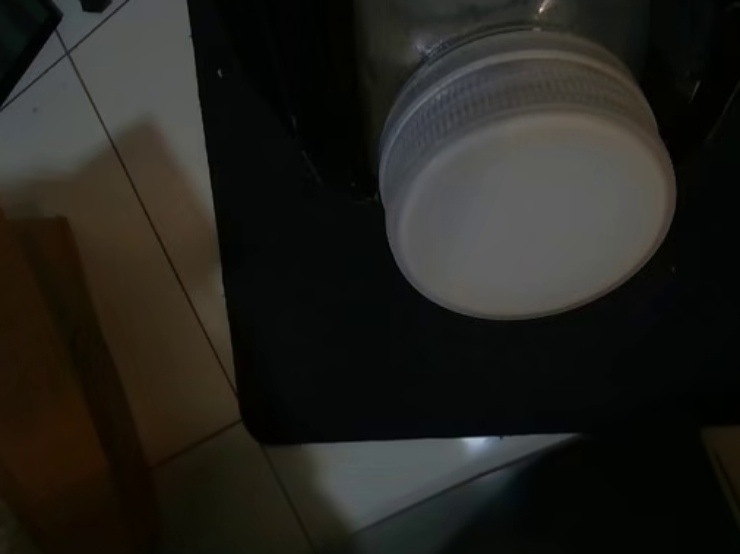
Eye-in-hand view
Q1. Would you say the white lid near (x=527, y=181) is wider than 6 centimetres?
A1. No.

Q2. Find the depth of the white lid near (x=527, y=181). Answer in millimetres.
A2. ~63 millimetres.

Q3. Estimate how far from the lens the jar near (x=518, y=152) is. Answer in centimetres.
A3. ~6.0 centimetres.

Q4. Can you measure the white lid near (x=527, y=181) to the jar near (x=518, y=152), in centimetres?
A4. ~0.4 centimetres.

